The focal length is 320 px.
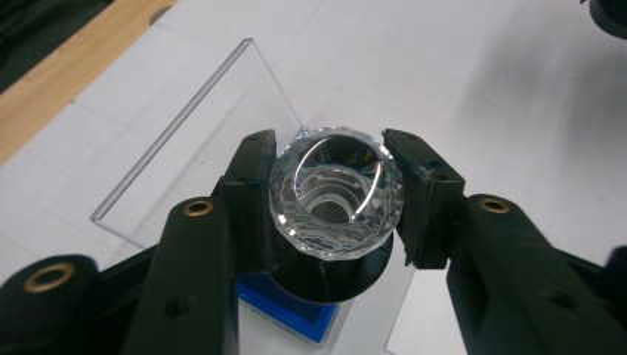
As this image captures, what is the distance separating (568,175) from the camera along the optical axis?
0.252 meters

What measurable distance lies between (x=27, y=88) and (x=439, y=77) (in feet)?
1.382

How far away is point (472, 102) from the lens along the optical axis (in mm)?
287

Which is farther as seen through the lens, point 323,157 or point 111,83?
point 111,83

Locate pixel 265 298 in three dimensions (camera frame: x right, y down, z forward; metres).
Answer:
(-0.030, 0.077, 0.203)

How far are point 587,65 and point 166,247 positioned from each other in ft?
1.296

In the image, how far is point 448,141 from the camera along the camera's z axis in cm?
26.9

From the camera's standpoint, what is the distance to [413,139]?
10.6 centimetres

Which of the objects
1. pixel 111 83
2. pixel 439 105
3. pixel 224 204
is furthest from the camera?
pixel 111 83

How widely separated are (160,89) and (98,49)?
0.124 metres

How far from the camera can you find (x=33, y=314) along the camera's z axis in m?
0.050

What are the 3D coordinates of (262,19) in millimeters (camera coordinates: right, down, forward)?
(-54, -170, 345)

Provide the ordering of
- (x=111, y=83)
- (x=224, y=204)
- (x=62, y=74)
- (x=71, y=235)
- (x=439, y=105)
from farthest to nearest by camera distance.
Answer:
(x=62, y=74) > (x=111, y=83) > (x=439, y=105) > (x=71, y=235) > (x=224, y=204)

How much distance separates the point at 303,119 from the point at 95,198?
18.2cm

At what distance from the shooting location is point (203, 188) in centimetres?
25.5

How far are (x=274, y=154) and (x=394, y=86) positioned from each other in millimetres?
225

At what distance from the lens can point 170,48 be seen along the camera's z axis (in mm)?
329

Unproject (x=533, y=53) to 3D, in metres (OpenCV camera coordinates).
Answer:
(0.217, -0.121, 0.312)

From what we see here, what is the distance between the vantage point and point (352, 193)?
0.097 m

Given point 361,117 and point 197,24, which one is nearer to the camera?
point 361,117

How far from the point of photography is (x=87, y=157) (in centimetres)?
27.2

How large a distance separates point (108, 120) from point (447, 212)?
30.8 centimetres

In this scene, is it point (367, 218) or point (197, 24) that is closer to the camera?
point (367, 218)
